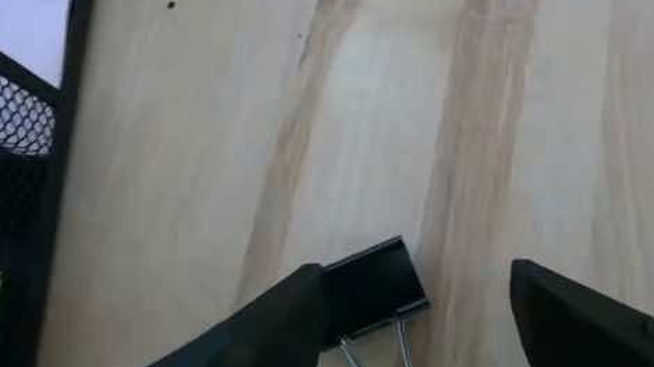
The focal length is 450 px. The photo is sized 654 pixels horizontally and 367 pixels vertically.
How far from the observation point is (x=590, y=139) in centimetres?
12.4

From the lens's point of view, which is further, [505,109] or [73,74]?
[73,74]

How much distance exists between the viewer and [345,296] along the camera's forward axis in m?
0.118

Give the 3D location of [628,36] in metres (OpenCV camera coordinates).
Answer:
(0.093, -0.046, 0.131)

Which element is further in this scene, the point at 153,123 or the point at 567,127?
the point at 153,123

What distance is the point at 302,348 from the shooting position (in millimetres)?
85

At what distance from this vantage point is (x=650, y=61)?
0.128 metres

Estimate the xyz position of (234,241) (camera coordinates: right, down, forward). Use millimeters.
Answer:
(-26, 17, 132)

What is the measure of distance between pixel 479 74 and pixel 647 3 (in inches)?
2.33

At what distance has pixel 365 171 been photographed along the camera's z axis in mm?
132

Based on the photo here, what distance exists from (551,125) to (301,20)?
86mm

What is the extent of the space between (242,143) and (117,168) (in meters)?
0.039

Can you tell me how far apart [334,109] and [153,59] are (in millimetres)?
63

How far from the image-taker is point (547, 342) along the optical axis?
83 mm

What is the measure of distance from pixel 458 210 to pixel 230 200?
0.066 meters

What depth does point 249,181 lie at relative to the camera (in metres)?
0.136

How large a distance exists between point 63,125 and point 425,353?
12.8 cm

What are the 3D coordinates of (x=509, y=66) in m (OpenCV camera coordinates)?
(0.056, -0.036, 0.134)

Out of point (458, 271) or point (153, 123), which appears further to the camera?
point (153, 123)

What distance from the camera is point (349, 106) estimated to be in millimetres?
139

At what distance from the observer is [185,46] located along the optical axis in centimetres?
15.4
